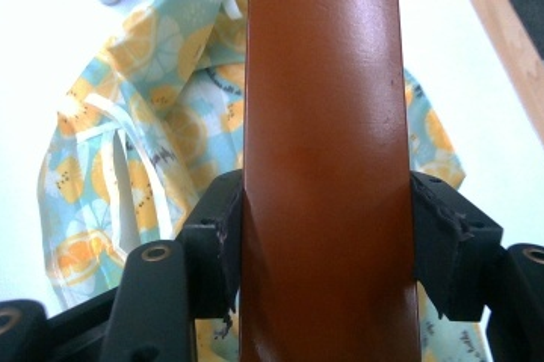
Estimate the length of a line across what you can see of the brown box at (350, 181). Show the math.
Actual size ≈ 4.6 cm
Edge pixels: (245, 181), (408, 181)
Size in pixels = 408 - 245 = 163 px
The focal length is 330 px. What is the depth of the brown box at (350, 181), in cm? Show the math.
Distance from the camera = focal length * actual size / size in pixels = 330 * 4.6 / 163 = 9.3 cm
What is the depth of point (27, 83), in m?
0.226
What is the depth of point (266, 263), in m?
0.088
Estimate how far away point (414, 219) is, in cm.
9.1
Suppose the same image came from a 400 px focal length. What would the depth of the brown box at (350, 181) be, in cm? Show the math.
Distance from the camera = focal length * actual size / size in pixels = 400 * 4.6 / 163 = 11.3 cm
